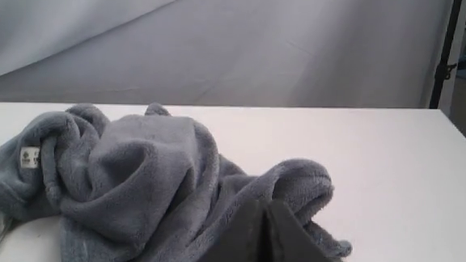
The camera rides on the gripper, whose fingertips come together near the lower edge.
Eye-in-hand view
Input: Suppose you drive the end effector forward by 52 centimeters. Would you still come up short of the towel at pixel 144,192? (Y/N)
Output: N
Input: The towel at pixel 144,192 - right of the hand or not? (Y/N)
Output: N
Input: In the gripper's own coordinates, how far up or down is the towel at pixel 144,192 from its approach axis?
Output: 10.0 centimeters down
